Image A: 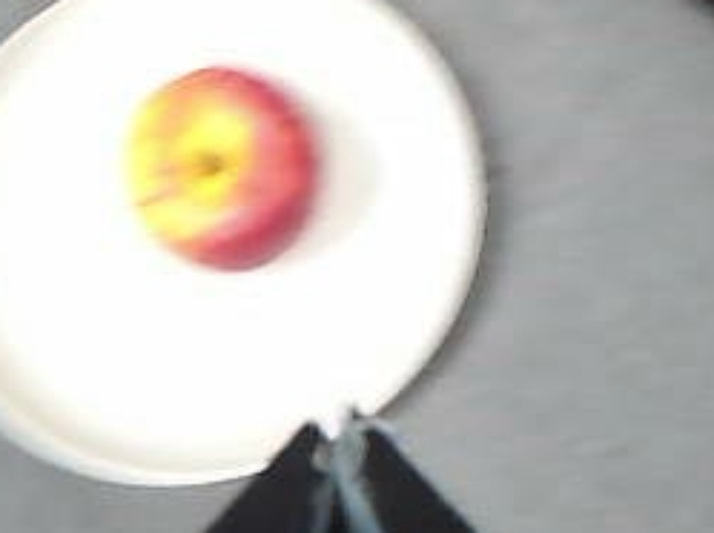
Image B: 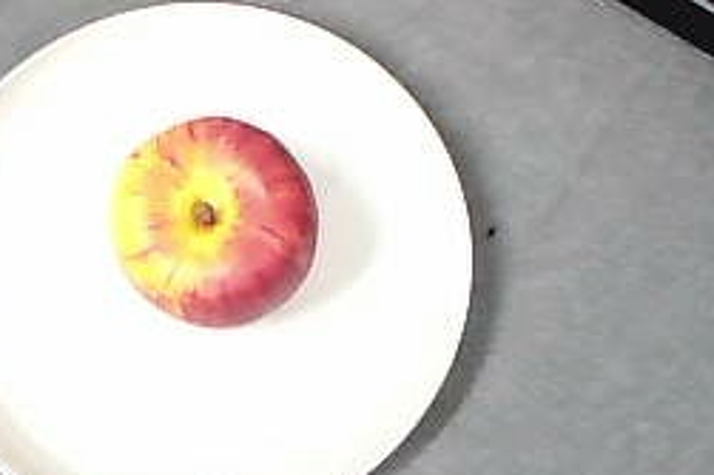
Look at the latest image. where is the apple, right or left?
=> Left.
